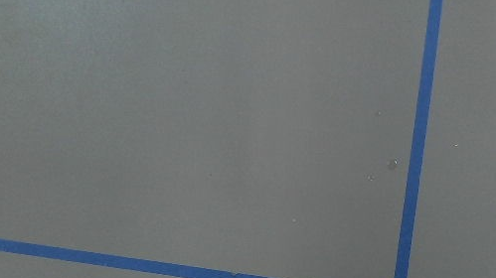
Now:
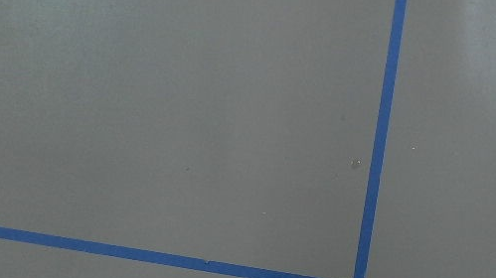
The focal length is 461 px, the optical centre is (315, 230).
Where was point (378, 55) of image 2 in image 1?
[414, 42]
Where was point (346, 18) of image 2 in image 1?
[378, 3]
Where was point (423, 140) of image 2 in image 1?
[467, 136]
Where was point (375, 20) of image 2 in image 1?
[410, 4]
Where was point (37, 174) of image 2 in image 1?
[52, 184]
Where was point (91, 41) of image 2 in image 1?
[104, 39]
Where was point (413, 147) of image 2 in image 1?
[455, 144]
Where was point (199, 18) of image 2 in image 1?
[217, 10]
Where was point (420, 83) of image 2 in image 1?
[463, 73]
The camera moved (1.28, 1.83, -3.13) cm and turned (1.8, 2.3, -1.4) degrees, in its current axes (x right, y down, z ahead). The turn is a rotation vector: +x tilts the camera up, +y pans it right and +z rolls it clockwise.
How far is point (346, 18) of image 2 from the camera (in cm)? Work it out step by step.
Same point in image 1: (378, 3)
Lens distortion: small
Without the rotation = (378, 3) rotated by (-1.8, -2.3, 1.4) degrees = (364, 23)
Disparity in x = 364 - 346 = 18 px
Pixels from centre = 364 - 315 = 49 px
Depth = (focal length × move right - pixels from centre × move ahead) / disparity = (461 × 1.28 - 49 × (-3.13)) / 18 = (590.08 - (-153.37)) / 18 = 743.45 / 18 = 41.3 cm
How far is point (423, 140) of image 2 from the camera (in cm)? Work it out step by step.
Same point in image 1: (467, 136)
Lens distortion: small
Without the rotation = (467, 136) rotated by (-1.8, -2.3, 1.4) degrees = (448, 155)
Disparity in x = 448 - 423 = 25 px
Pixels from centre = 448 - 315 = 133 px
Depth = (focal length × move right - pixels from centre × move ahead) / disparity = (461 × 1.28 - 133 × (-3.13)) / 25 = (590.08 - (-416.29)) / 25 = 1006.37 / 25 = 40.3 cm
